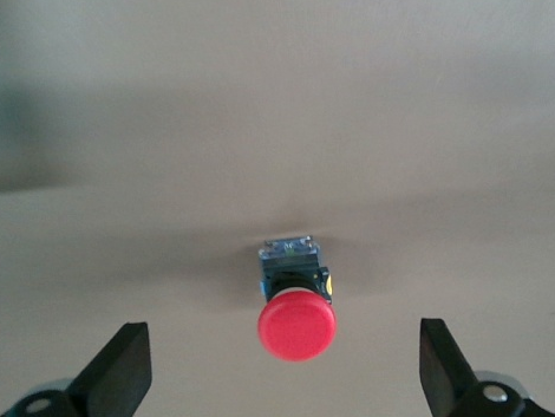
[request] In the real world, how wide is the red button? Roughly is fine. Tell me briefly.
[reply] Around 0.04 meters, I'd say.
